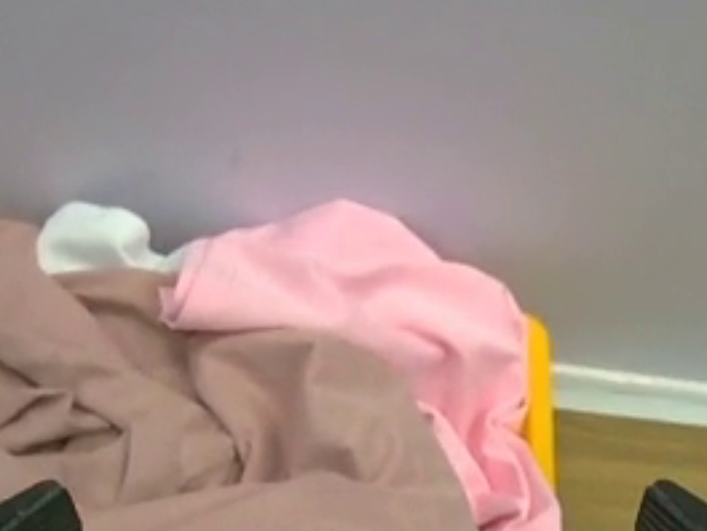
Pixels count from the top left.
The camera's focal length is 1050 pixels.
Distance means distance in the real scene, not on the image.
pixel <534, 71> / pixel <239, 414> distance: 211 millimeters
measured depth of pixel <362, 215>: 568 millimeters
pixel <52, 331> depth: 510 millimeters
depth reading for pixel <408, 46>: 498 millimeters
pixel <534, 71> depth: 499 millimeters
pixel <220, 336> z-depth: 507 millimeters
